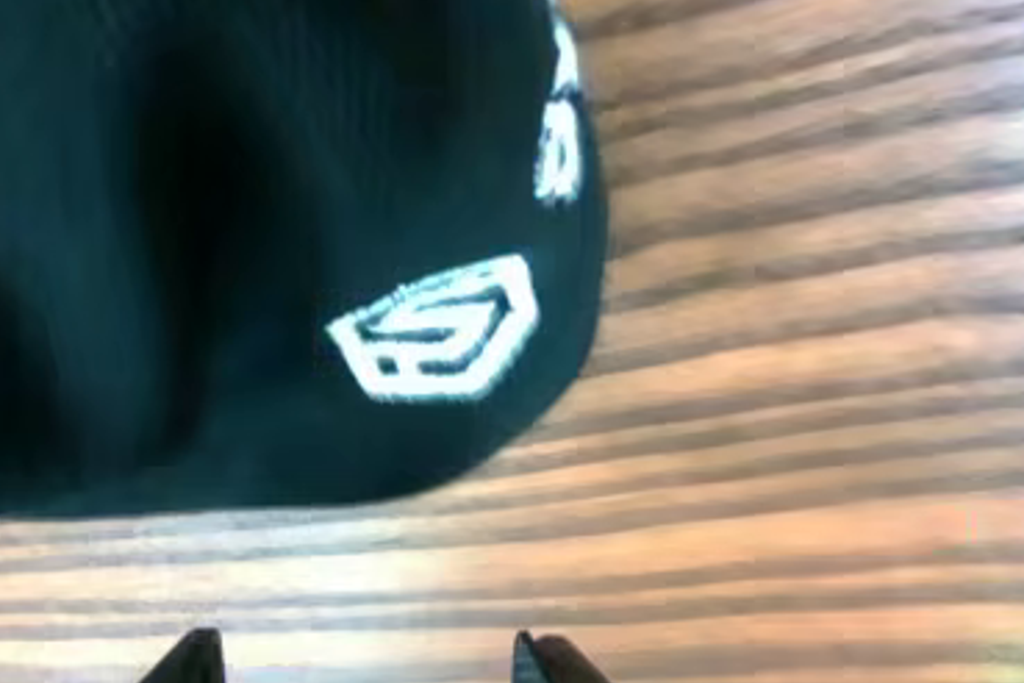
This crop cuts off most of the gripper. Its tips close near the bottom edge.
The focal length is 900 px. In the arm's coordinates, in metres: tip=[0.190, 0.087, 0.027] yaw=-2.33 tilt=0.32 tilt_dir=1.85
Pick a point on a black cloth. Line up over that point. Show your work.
Black cloth: at (6, 126)
Going straight down, the gripper lands at: (435, 432)
Offset right in the picture ≈ -0.046 m
Offset up in the picture ≈ 0.044 m
Picture right, in the arm's axes = (cos(yaw), sin(yaw)) = (cos(-2.33), sin(-2.33)) = (-0.688, -0.725)
Picture up, in the arm's axes = (-sin(yaw), cos(yaw)) = (0.725, -0.688)
Move = offset right × picture right + offset up × picture up = -0.046 × (-0.688, -0.725) + 0.044 × (0.725, -0.688) = (0.064, 0.003) m
Target = tip + move = (0.190, 0.087) + (0.064, 0.003) = (0.254, 0.090) m
Length of the move = √(0.064² + 0.003²) = 0.064 m
Lined up to begin with (within 0.02 m)? 0.064 ≥ 0.02, so no
